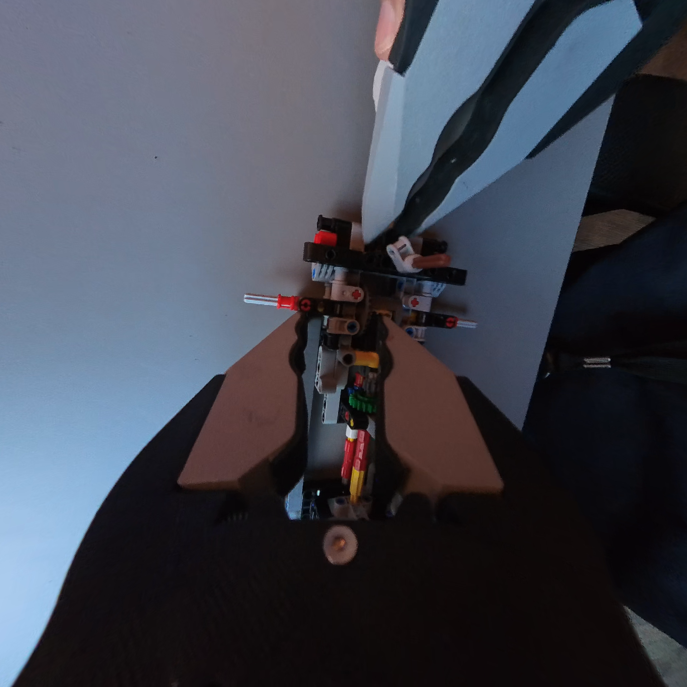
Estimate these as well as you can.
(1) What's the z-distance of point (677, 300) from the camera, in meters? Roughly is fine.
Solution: Depth: 0.19 m.
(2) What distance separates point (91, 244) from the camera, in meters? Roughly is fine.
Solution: I'd say 0.13 m.
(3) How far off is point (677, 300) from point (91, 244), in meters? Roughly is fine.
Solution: Somewhere around 0.34 m.
